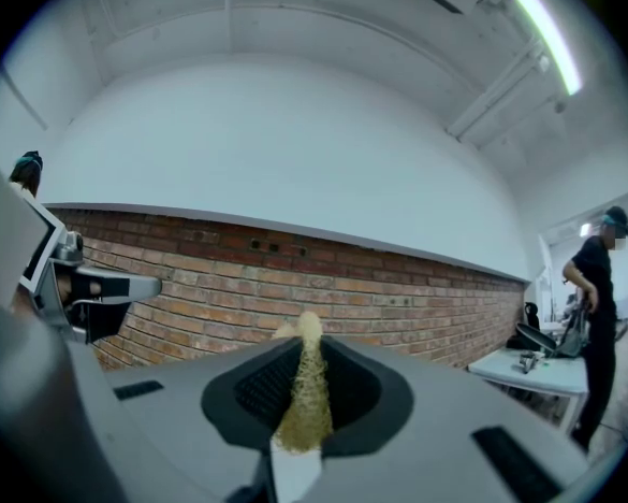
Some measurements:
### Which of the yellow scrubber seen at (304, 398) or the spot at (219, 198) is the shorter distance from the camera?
yellow scrubber seen at (304, 398)

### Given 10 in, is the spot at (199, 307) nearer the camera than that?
no

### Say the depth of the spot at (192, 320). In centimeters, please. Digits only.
50.0

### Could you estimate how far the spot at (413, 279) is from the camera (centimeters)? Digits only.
76.5

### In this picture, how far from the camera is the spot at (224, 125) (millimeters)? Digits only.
578

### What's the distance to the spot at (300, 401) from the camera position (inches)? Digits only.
3.1

